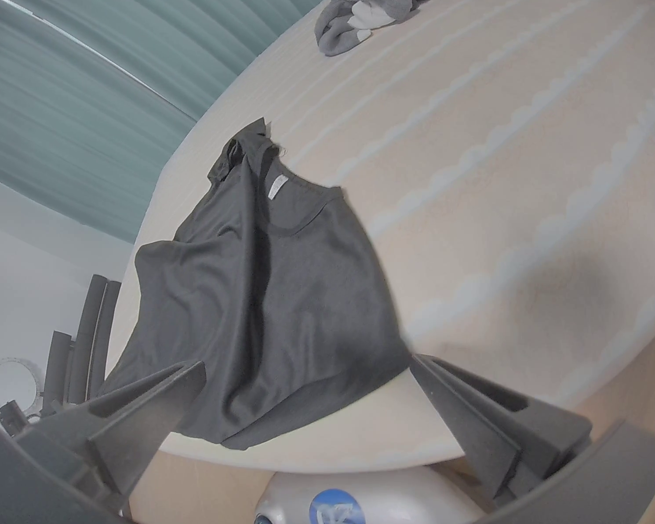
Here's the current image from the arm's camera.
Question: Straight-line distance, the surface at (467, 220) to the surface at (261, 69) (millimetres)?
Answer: 874 mm

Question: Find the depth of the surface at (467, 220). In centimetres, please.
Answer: 13.3 cm

